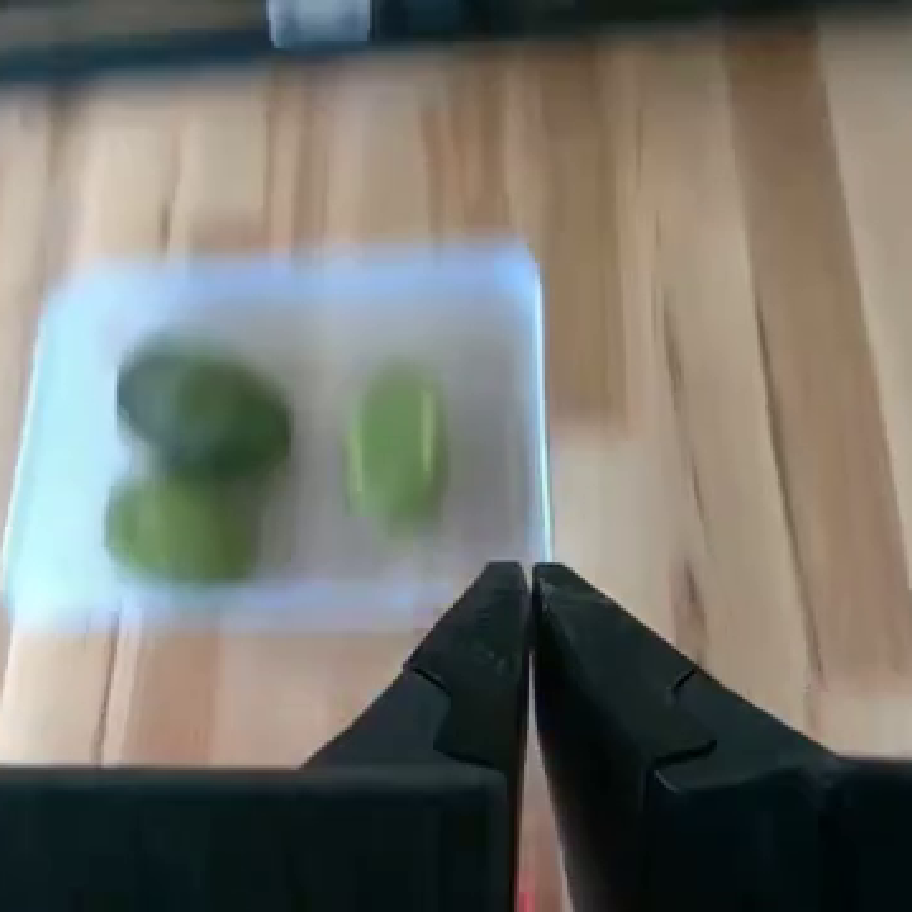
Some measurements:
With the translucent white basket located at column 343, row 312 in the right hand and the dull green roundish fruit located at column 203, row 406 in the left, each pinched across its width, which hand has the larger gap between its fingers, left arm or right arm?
right arm
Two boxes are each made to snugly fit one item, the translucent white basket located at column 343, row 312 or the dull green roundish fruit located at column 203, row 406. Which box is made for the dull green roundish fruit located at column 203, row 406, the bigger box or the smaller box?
the smaller box
